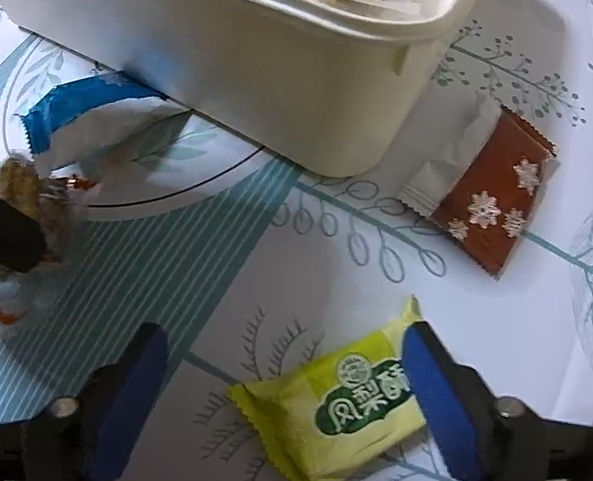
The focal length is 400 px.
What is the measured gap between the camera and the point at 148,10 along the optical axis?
4.37 inches

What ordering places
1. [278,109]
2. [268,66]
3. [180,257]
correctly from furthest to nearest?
1. [180,257]
2. [278,109]
3. [268,66]

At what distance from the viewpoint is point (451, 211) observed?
0.147 m

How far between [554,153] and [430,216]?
86 millimetres

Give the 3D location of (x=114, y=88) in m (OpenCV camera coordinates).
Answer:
(-0.080, -0.066, 0.150)

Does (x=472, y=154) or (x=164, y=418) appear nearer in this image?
(x=164, y=418)

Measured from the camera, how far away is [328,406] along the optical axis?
116mm

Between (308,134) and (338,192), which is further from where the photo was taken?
(338,192)

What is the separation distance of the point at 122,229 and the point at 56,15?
0.127 metres

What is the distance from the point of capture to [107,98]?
0.143 metres

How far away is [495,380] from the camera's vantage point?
0.132 m

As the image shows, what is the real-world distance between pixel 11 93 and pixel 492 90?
11.20 inches

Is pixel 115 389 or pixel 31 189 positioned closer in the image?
pixel 115 389

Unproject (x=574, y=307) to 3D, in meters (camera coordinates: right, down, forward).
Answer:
(0.124, 0.031, 0.142)

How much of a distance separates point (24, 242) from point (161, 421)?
0.258 feet

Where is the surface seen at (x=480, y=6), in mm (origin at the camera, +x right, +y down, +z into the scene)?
(128, -159, 213)

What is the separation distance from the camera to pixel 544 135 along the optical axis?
174 millimetres

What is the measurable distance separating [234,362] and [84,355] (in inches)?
2.38

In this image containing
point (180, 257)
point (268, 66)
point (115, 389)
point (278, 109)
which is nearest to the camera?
point (115, 389)

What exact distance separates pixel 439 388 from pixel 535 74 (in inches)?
8.01

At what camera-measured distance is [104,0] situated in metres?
0.118

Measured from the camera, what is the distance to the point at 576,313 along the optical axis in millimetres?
141

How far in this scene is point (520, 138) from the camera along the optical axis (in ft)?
0.503
